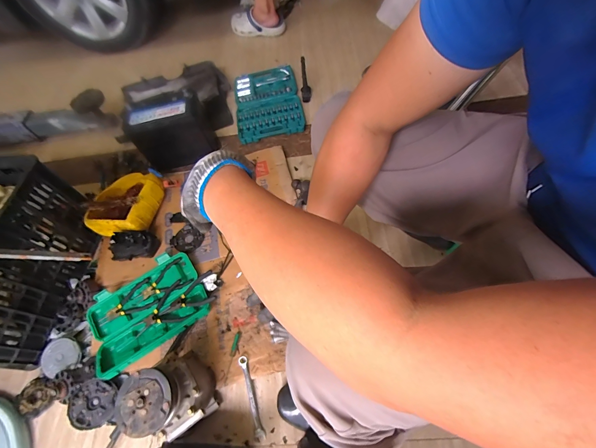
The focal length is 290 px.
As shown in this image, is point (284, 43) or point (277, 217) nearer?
point (277, 217)

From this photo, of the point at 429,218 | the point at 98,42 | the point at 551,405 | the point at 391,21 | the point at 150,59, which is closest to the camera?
the point at 551,405

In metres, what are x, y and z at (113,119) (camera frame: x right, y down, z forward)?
(-0.697, -0.393, 1.085)

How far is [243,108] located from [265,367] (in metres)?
0.96

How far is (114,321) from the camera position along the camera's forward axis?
758 millimetres

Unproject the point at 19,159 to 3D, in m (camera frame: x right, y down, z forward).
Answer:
(-0.704, -0.162, 0.727)

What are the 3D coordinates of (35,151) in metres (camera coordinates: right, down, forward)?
(-1.047, -0.290, 1.147)

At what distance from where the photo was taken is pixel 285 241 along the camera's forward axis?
0.21m

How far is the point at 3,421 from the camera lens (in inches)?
26.48

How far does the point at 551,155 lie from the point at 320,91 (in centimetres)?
106.5

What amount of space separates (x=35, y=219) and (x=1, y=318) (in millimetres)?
244

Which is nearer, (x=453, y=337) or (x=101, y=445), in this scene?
(x=453, y=337)

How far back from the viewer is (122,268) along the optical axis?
839 mm

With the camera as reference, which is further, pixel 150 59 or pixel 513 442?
pixel 150 59

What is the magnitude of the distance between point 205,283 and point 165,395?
311 mm

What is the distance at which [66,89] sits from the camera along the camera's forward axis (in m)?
1.52

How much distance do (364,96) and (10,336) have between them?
94.3cm

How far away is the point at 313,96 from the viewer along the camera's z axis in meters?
1.20

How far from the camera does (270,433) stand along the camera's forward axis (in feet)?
2.07

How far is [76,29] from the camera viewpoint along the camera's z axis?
137.5 cm

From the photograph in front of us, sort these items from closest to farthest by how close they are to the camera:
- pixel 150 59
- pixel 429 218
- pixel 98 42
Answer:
pixel 429 218
pixel 98 42
pixel 150 59

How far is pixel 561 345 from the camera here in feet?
0.38

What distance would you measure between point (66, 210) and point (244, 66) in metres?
1.05
